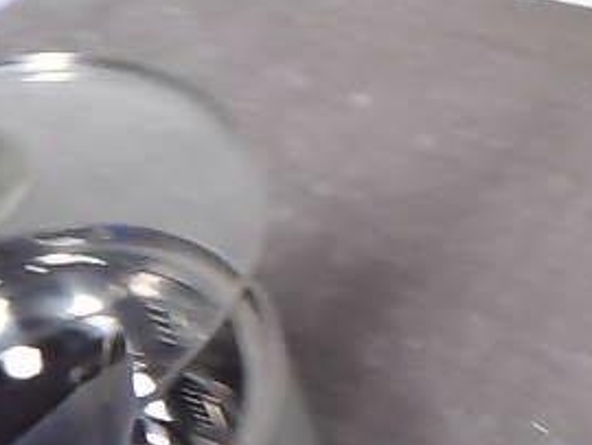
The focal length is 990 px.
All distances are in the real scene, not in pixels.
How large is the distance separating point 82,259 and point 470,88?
38.7 centimetres

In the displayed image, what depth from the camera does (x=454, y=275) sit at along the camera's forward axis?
641 millimetres

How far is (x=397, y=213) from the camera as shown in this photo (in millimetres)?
693

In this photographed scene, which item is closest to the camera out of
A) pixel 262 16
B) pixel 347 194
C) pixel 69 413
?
pixel 69 413

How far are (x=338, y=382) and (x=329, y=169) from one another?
7.80 inches

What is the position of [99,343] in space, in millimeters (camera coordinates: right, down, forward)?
(-24, 15, 128)

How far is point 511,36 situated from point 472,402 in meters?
0.383

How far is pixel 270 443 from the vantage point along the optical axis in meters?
0.411

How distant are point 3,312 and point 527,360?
0.949ft

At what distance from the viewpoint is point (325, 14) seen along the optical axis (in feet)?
2.980

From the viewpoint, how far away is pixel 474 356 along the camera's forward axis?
590 mm

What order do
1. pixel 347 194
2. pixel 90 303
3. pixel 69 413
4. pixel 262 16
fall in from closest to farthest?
pixel 69 413 < pixel 90 303 < pixel 347 194 < pixel 262 16

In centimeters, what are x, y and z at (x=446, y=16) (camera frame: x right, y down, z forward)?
(13.4, -18.6, 87.2)

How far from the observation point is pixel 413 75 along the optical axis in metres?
0.812

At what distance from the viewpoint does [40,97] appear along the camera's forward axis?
418mm

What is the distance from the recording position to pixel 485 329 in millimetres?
602

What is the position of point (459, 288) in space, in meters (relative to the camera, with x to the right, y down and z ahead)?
(0.105, 0.043, 0.630)

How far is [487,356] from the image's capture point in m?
0.588

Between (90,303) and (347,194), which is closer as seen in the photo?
(90,303)

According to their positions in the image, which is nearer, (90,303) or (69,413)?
(69,413)

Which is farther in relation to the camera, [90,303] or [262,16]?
[262,16]

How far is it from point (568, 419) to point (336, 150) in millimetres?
296

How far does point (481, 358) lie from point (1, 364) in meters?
0.264
